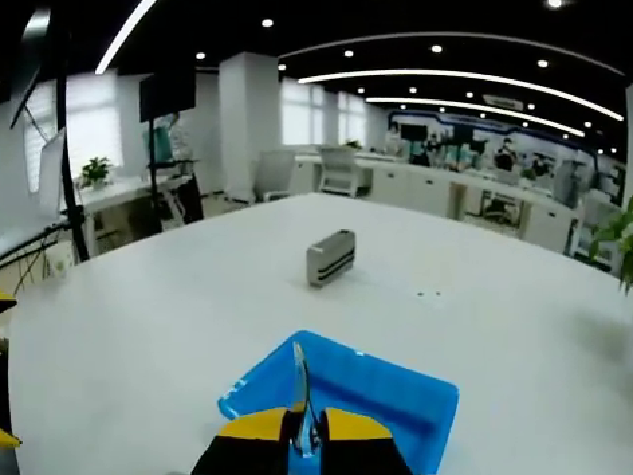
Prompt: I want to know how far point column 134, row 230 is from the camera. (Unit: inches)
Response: 88.8 inches

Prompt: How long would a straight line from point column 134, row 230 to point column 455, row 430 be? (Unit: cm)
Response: 275.3 centimeters

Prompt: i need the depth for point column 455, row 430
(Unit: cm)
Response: 20.4 centimeters

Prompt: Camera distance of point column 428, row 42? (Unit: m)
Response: 2.927 meters

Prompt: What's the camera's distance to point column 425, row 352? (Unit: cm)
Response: 31.6 centimeters

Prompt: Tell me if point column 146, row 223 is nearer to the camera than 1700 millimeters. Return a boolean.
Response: false

